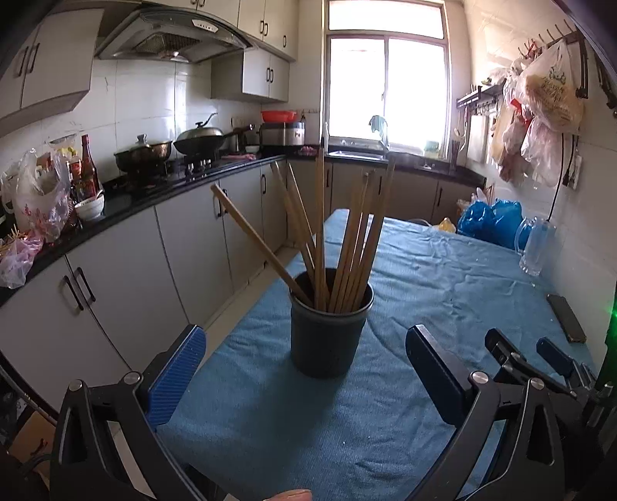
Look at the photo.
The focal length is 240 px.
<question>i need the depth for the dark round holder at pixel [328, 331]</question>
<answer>7.8 inches</answer>
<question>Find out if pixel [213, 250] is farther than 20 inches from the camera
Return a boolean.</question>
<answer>true</answer>
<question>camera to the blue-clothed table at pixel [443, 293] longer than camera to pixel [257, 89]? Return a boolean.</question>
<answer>false</answer>
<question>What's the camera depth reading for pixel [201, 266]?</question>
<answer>41.4 inches</answer>
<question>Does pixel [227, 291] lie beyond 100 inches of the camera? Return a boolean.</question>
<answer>false</answer>
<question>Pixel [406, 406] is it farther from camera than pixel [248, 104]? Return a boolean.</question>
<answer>false</answer>
